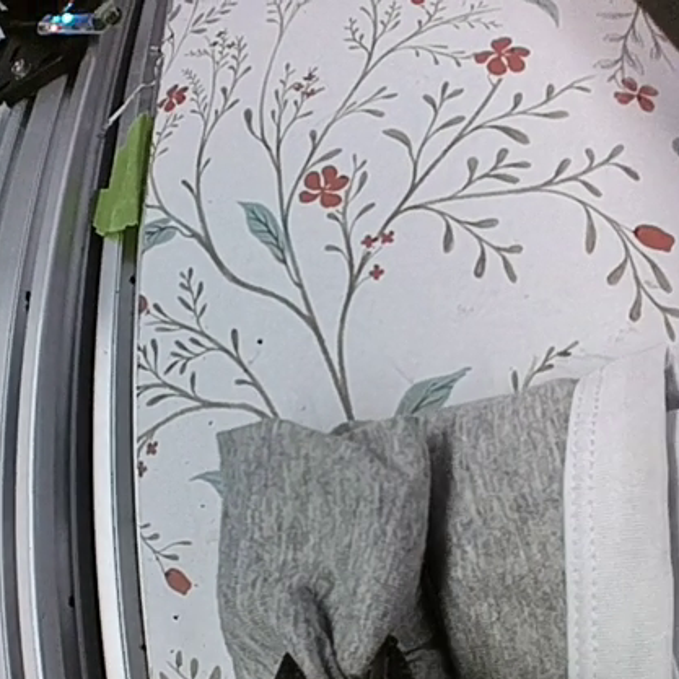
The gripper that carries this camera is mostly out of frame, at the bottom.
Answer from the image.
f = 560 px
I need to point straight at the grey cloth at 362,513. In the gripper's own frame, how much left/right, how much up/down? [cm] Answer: right by 0.3, then up by 2.8
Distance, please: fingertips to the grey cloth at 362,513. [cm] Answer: 3.1
